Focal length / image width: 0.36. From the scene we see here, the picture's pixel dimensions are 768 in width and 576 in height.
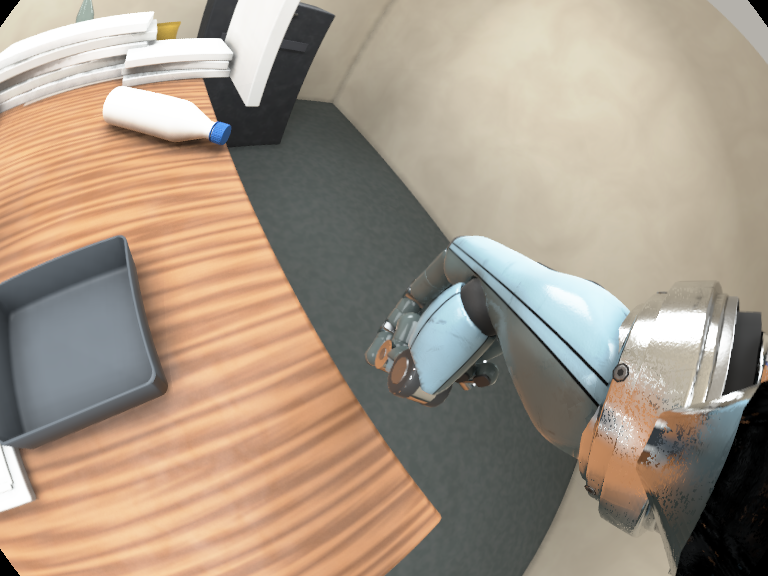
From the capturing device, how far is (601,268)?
4.019ft

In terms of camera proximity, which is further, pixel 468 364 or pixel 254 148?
pixel 254 148

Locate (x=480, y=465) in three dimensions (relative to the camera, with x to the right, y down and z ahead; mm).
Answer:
(467, 859, 1110)

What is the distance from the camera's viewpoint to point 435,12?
4.221 feet

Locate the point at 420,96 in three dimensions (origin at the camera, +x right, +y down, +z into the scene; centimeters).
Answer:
(26.1, -137.0, 166.7)

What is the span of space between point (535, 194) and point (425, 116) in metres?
0.94

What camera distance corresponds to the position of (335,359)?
106.5 cm

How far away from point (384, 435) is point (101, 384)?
1.01 metres

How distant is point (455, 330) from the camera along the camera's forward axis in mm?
104

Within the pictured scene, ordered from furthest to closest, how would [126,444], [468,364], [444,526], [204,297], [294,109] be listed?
[294,109] > [444,526] > [204,297] > [126,444] > [468,364]

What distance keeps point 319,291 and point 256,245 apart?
903 mm

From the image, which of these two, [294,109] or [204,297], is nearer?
[204,297]

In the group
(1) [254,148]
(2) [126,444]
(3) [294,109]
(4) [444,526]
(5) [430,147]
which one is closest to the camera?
(2) [126,444]

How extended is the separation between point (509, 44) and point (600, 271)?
4.758ft

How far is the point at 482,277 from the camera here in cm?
10.3

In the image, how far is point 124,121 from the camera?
233mm

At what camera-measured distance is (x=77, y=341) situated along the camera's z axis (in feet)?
0.46

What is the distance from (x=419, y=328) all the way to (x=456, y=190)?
5.985ft

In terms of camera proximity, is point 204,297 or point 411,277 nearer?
point 204,297

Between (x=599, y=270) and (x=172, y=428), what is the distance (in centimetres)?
175.8

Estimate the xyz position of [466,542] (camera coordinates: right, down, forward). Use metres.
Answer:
(0.371, 1.146, 0.850)

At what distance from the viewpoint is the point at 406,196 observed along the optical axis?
194.3 cm

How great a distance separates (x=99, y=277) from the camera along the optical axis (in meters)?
0.17
